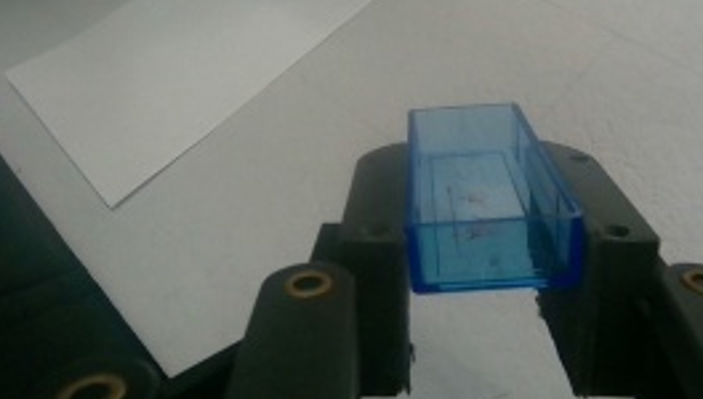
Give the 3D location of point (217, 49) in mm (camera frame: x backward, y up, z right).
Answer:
(-263, 68, -59)

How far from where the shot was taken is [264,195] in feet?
0.715

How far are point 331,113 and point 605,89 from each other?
0.105 metres

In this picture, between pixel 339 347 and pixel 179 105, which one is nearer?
pixel 339 347

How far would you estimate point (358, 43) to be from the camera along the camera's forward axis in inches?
9.60

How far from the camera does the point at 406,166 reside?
0.104 meters

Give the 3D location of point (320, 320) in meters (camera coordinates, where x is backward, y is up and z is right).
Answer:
(-0.067, -0.013, -0.003)

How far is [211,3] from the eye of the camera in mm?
280

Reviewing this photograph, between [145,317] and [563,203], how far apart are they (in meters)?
0.166

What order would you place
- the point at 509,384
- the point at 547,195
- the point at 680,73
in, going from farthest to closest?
the point at 680,73
the point at 509,384
the point at 547,195

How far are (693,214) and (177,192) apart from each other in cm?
18.2

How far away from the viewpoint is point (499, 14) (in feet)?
0.763

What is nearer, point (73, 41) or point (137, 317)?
point (137, 317)

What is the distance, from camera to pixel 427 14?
24.3cm

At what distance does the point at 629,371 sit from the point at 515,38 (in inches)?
6.87

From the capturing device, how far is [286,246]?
0.673ft

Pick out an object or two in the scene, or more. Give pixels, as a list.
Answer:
- clear blue rectangular plastic cap (491, 198)

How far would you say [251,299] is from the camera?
19.9 cm
